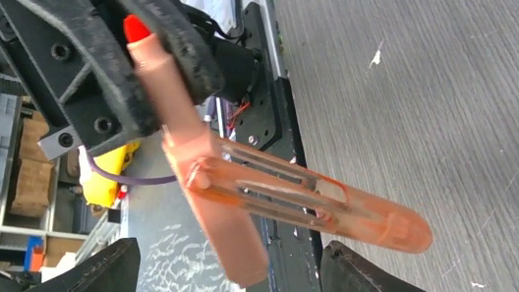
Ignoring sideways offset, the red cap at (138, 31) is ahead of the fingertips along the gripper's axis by 0.009 m.
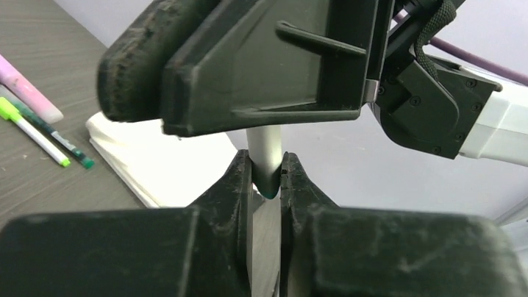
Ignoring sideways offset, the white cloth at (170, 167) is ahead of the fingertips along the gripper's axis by 0.148 m.
